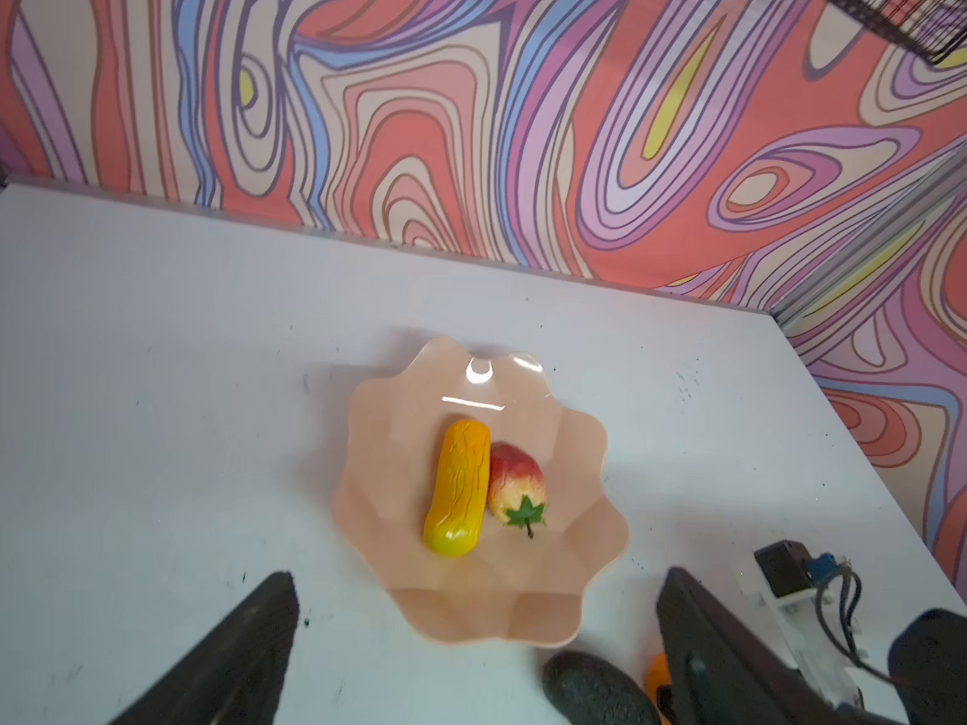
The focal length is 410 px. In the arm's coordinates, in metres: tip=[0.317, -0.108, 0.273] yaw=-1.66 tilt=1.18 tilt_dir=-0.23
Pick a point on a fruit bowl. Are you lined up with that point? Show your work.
Fruit bowl: at (507, 593)
Going straight down, the gripper lands at: (342, 689)
Error right in the picture ≈ 0.113 m
Error up in the picture ≈ 0.057 m
Picture right, in the arm's axes = (cos(yaw), sin(yaw)) = (cos(-1.66), sin(-1.66)) = (-0.089, -0.996)
Picture up, in the arm's axes = (-sin(yaw), cos(yaw)) = (0.996, -0.089)
Move = error right · picture right + error up · picture up = 0.113 · (-0.089, -0.996) + 0.057 · (0.996, -0.089) = (0.047, -0.118) m
Goal = tip + move = (0.317, -0.108) + (0.047, -0.118) = (0.364, -0.226) m
Length of the move = √(0.047² + (-0.118)²) = 0.127 m
Lined up (within 0.02 m)? 0.127 ≥ 0.02, so no
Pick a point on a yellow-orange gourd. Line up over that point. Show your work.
Yellow-orange gourd: at (462, 472)
Going straight down, the gripper lands at: (342, 689)
Error right in the picture ≈ 0.071 m
Error up in the picture ≈ 0.141 m
Picture right, in the arm's axes = (cos(yaw), sin(yaw)) = (cos(-1.66), sin(-1.66)) = (-0.089, -0.996)
Picture up, in the arm's axes = (-sin(yaw), cos(yaw)) = (0.996, -0.089)
Move = error right · picture right + error up · picture up = 0.071 · (-0.089, -0.996) + 0.141 · (0.996, -0.089) = (0.134, -0.083) m
Goal = tip + move = (0.317, -0.108) + (0.134, -0.083) = (0.451, -0.191) m
Length of the move = √(0.134² + (-0.083)²) = 0.158 m
Lined up before moving (within 0.02 m)? 0.158 ≥ 0.02, so no
